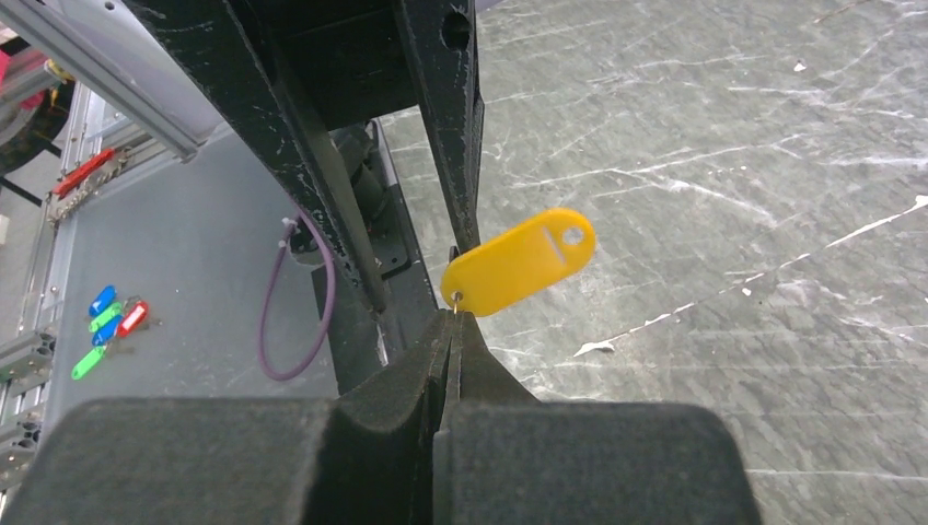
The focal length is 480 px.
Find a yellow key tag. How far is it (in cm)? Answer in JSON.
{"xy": [543, 251], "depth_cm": 13.8}
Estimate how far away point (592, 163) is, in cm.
50.0
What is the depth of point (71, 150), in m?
0.839
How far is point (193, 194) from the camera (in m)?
0.673
